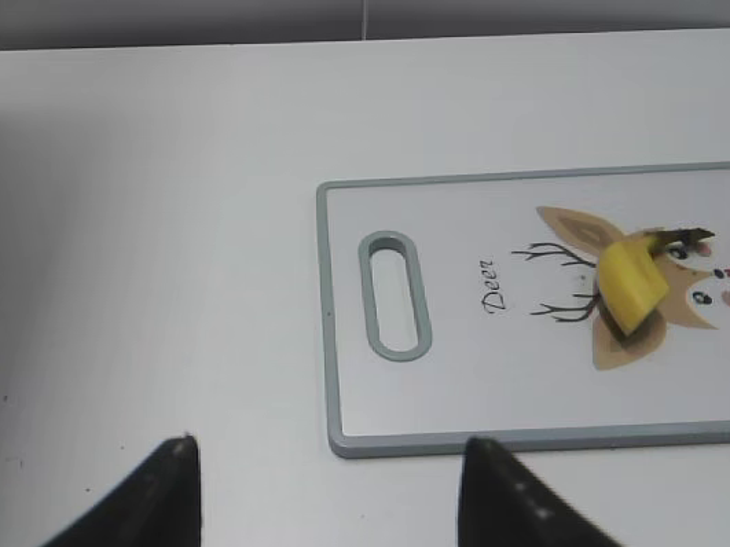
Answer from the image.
Estimate the left/right move needed to align the gripper with the board at column 348, row 441.
right by 1.3 centimeters
Forward distance along the gripper's axis, fingertips to the board at column 348, row 441?
22.5 centimeters
